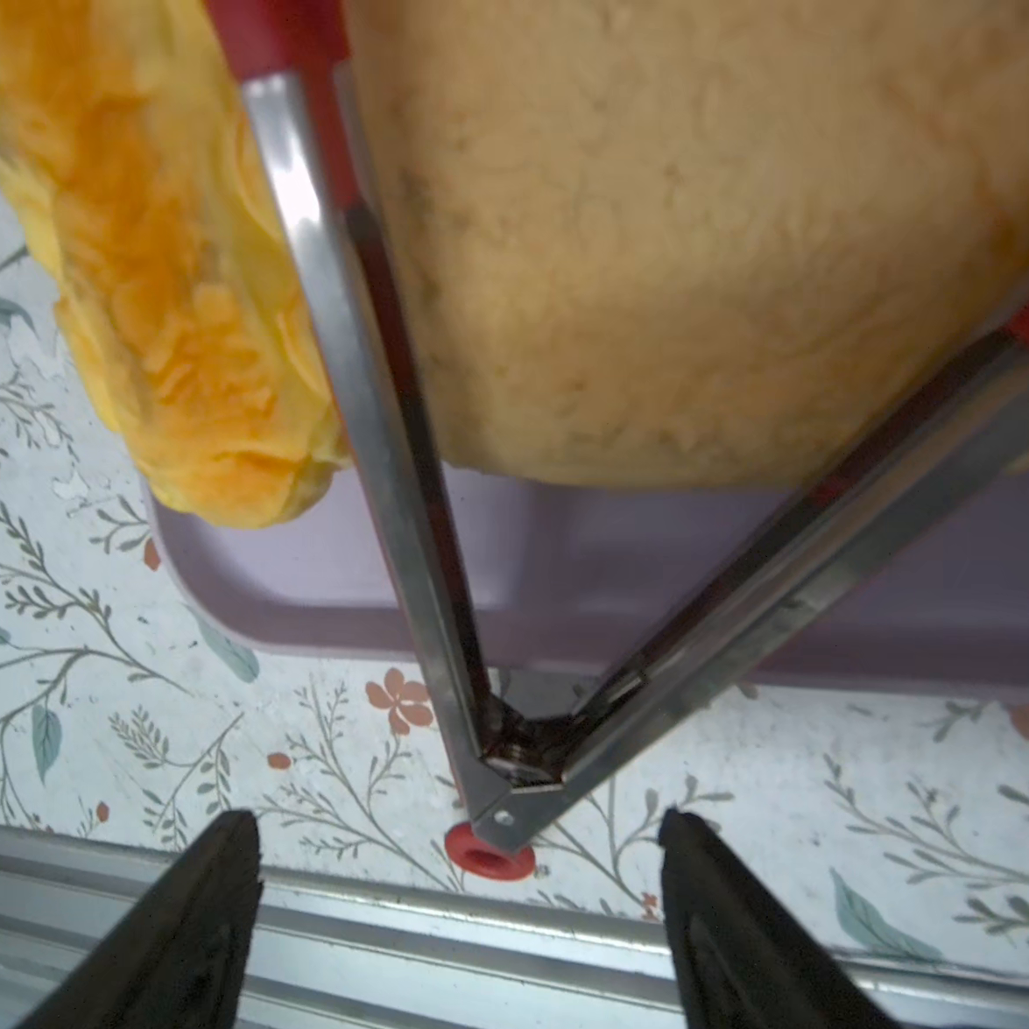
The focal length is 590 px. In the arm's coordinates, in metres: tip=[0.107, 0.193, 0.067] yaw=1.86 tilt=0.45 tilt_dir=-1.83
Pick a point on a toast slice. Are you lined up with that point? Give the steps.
Toast slice: pixel (717, 229)
Going straight down, the gripper lands at: (488, 780)
Error right in the picture ≈ 0.030 m
Error up in the picture ≈ 0.085 m
Picture right, in the arm's axes = (cos(yaw), sin(yaw)) = (cos(1.86), sin(1.86)) = (-0.285, 0.958)
Picture up, in the arm's axes = (-sin(yaw), cos(yaw)) = (-0.958, -0.285)
Move = error right × picture right + error up × picture up = 0.030 × (-0.285, 0.958) + 0.085 × (-0.958, -0.285) = (-0.090, 0.005) m
Goal = tip + move = (0.107, 0.193) + (-0.090, 0.005) = (0.017, 0.198) m
Length of the move = √((-0.090)² + 0.005²) = 0.090 m
Lined up (within 0.02 m)? 0.090 ≥ 0.02, so no
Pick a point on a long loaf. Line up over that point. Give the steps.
Long loaf: pixel (154, 272)
Going straight down, the gripper lands at: (488, 780)
Error right in the picture ≈ -0.056 m
Error up in the picture ≈ 0.085 m
Picture right, in the arm's axes = (cos(yaw), sin(yaw)) = (cos(1.86), sin(1.86)) = (-0.285, 0.958)
Picture up, in the arm's axes = (-sin(yaw), cos(yaw)) = (-0.958, -0.285)
Move = error right × picture right + error up × picture up = -0.056 × (-0.285, 0.958) + 0.085 × (-0.958, -0.285) = (-0.065, -0.078) m
Goal = tip + move = (0.107, 0.193) + (-0.065, -0.078) = (0.042, 0.115) m
Length of the move = √((-0.065)² + (-0.078)²) = 0.102 m
Lined up to begin with (within 0.02 m)? 0.102 ≥ 0.02, so no
